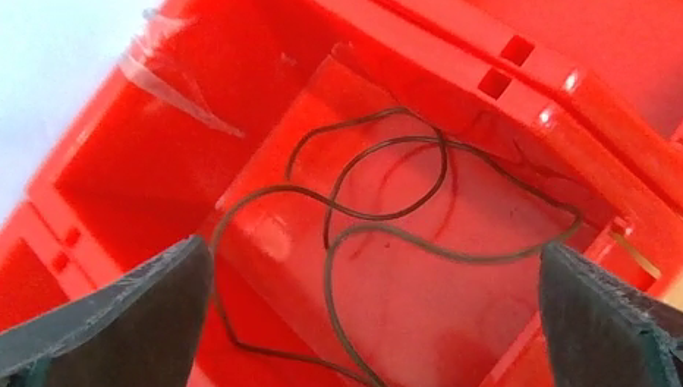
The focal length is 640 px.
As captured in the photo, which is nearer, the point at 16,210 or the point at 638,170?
the point at 638,170

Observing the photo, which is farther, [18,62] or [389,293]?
[389,293]

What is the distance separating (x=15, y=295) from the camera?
0.237m

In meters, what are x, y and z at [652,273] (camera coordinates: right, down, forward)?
(0.084, 0.022, 0.167)

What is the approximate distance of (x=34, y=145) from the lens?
0.738 ft

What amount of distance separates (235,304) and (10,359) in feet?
0.533

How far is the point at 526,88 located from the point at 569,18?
0.098 meters

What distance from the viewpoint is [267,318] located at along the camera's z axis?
0.249 metres

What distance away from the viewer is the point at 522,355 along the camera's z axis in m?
0.167

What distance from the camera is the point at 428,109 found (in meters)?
0.223

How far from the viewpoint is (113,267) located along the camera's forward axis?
0.655 feet

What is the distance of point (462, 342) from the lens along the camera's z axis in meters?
0.220

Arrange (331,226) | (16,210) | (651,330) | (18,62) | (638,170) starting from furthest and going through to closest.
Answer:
1. (331,226)
2. (16,210)
3. (18,62)
4. (638,170)
5. (651,330)

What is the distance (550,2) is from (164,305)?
188mm

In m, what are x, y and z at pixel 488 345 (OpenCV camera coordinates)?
(0.051, 0.052, 0.216)

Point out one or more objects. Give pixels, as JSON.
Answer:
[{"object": "dark thin cable", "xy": [386, 229]}]

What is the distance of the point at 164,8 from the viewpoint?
223 millimetres

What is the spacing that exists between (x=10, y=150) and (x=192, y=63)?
2.67 inches
